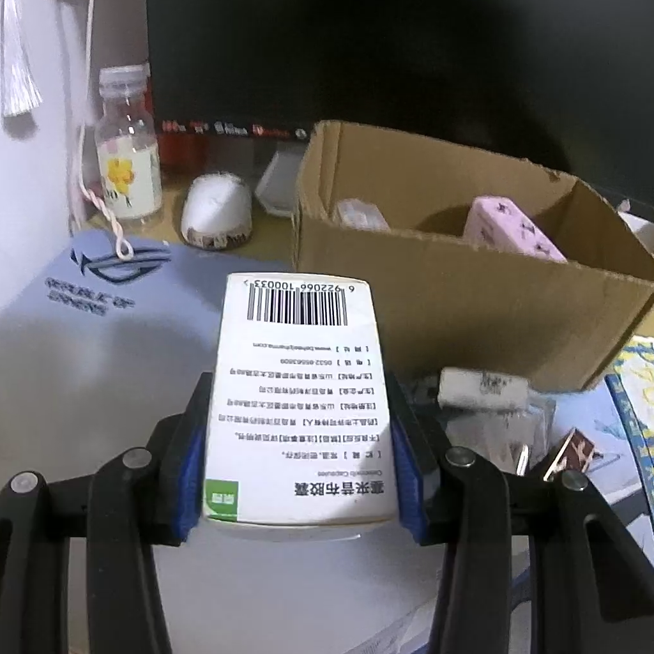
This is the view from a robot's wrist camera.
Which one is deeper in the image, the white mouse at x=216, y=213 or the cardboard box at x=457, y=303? The white mouse is farther.
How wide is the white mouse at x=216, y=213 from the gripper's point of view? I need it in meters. The white mouse at x=216, y=213: about 0.060 m.
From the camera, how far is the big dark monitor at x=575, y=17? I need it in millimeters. Its depth is about 187 mm.
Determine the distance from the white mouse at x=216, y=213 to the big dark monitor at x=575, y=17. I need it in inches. Best guess: 13.2 in.
